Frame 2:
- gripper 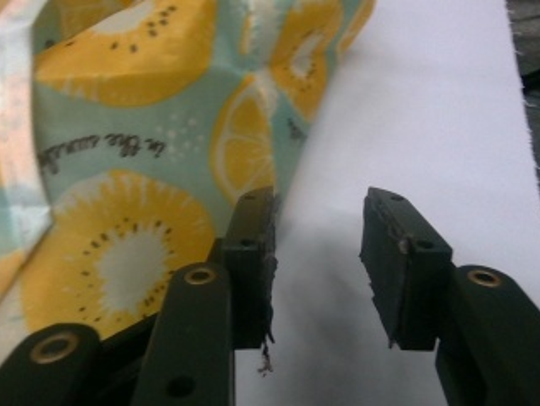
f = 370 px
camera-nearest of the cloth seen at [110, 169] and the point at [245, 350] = The cloth seen at [110, 169]
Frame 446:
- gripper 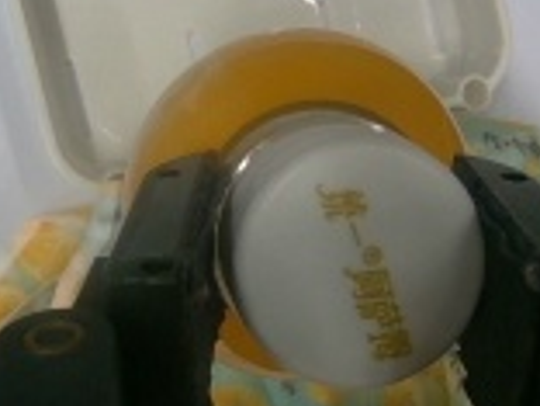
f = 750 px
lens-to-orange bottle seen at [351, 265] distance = 3.6 inches
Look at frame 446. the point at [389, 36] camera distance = 14.1 inches
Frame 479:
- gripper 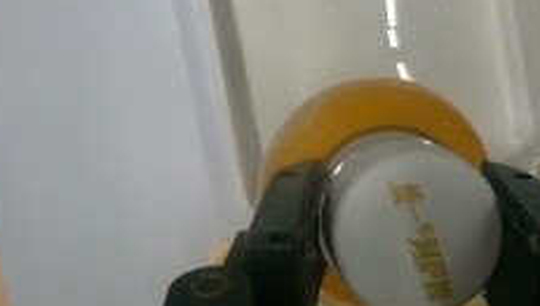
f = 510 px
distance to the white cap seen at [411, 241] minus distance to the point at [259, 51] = -9.2 inches
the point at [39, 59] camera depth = 12.5 inches
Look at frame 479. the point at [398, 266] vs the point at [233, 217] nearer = The point at [398, 266]
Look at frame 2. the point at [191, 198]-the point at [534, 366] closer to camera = The point at [534, 366]
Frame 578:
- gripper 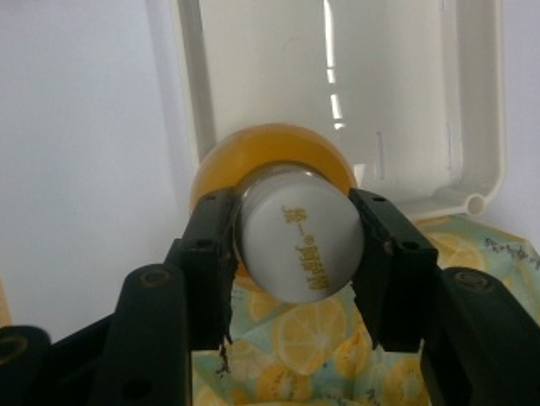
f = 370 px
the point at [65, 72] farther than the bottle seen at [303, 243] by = 5.6 inches
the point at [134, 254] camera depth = 10.1 inches
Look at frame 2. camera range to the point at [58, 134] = 3.2 inches
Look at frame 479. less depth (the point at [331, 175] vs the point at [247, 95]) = The point at [331, 175]
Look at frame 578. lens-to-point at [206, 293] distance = 3.0 inches
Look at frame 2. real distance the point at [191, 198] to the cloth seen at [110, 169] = 0.8 inches
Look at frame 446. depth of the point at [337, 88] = 5.2 inches
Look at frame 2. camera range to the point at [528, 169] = 5.8 inches
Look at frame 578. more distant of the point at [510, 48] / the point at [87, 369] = The point at [510, 48]
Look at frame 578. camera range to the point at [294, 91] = 10.1 inches
